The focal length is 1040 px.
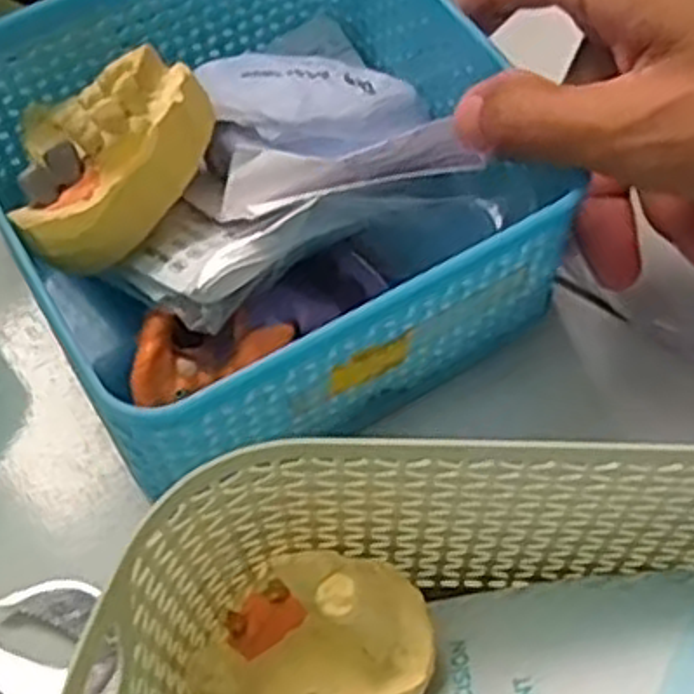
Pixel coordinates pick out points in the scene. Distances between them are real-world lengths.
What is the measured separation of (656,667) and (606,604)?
0.92 inches

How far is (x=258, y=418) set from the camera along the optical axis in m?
0.246

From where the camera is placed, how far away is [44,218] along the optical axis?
0.803ft

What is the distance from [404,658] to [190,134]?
0.135 metres

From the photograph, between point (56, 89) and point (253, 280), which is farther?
point (56, 89)

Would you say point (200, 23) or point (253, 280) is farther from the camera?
point (200, 23)

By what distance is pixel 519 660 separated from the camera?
210 millimetres

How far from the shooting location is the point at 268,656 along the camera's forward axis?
216mm

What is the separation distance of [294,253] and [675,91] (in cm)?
9.4

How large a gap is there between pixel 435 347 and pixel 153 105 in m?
0.094

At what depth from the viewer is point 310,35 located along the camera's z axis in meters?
0.333

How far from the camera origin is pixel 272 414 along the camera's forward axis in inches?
9.78

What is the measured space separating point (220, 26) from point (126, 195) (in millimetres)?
95

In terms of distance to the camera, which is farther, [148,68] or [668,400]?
[668,400]

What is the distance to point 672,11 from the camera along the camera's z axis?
225mm

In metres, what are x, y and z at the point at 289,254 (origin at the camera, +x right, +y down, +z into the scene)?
(-0.014, -0.023, 0.255)

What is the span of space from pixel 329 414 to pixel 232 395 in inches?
1.59

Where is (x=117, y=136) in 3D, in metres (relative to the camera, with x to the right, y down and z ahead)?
(-0.056, -0.051, 0.251)

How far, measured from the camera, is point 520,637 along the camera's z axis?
0.216 metres

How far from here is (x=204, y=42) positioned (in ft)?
1.049

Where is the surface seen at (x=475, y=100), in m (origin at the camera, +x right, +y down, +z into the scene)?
(0.032, -0.062, 0.263)
